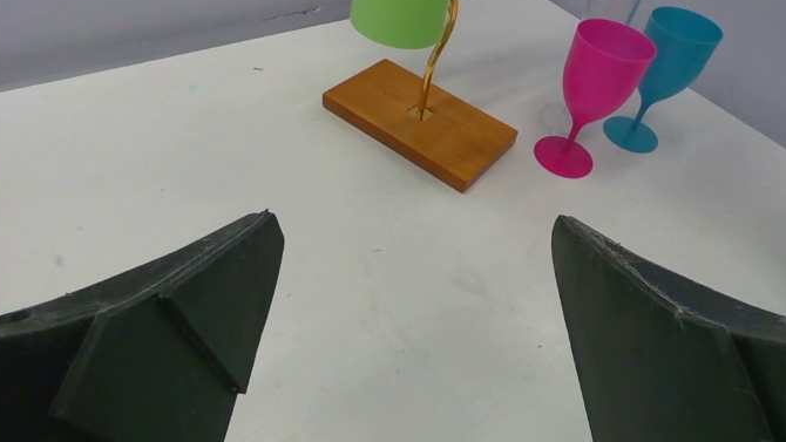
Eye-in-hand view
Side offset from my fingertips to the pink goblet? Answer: Right 16.3cm
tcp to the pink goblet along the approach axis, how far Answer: 31.7cm
